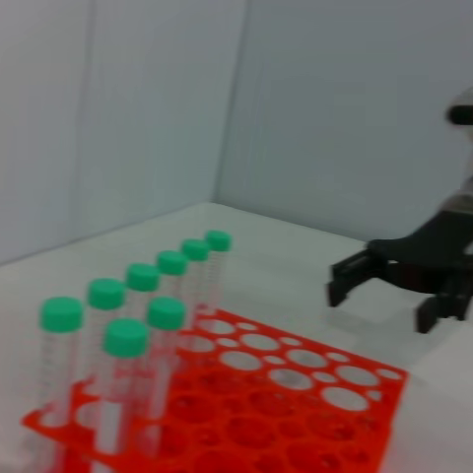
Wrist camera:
- Longest side of the tubes — how long? Round it.
- close to 7 centimetres
- Say which is more distant from the camera: the tubes or the rack.
- I think the rack.
- From this photo, how wide is the tubes? Round it.
- Probably around 2 centimetres.
